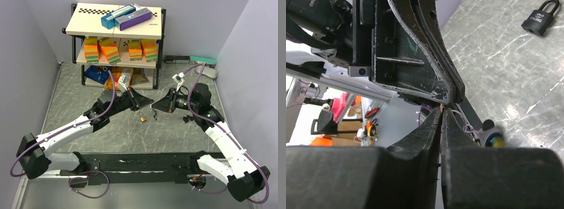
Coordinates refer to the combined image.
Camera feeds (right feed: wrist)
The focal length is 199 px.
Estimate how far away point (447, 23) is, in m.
0.78
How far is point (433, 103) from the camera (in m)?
0.63
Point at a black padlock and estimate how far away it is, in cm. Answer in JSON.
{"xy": [541, 16], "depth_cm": 44.5}
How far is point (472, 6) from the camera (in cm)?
69.0
